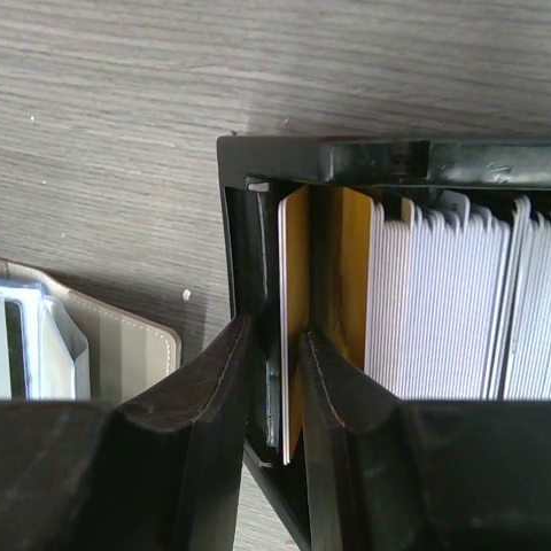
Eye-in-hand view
1. Is the card holder at pixel (133, 350) leftward or rightward of the gripper?
left
2. How far must you still advance to be level with the card holder at pixel (133, 350) (cm)? Digits only.
2.4
